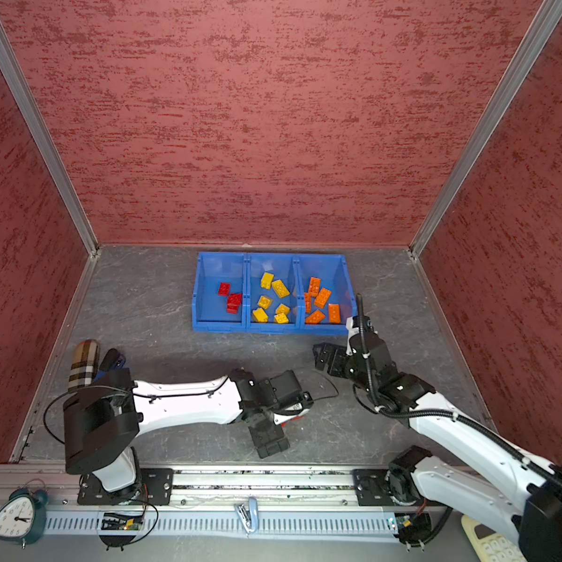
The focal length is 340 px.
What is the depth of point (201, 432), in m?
0.839
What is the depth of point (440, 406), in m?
0.554
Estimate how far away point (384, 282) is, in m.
1.141
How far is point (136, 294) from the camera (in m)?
1.108
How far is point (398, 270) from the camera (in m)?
1.182
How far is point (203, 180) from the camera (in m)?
1.053
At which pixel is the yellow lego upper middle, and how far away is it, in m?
(267, 278), 1.121 m
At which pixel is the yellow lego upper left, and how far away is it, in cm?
(260, 317), 101.2 cm
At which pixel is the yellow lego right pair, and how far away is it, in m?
(263, 301), 1.069 m
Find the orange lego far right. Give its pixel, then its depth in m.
(314, 285), 1.106 m
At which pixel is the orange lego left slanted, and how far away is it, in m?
(317, 316), 1.041 m
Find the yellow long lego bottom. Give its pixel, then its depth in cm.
(280, 288), 109.9 cm
